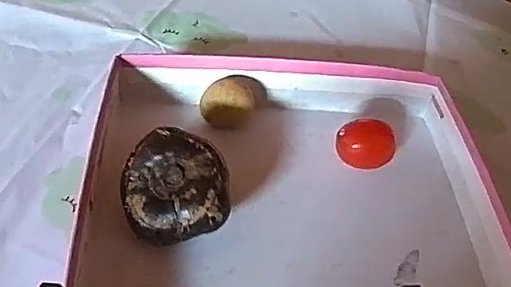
1. In OpenGL-style texture coordinates with v = 0 at the bottom of the image, which has the greater v, the dark mangosteen-like fruit at pixel 176,185 or the yellow-brown fruit at pixel 231,100?
the yellow-brown fruit
2. With x increasing rightward, is the step dx from the image centre to the dark mangosteen-like fruit at pixel 176,185 positive?
no
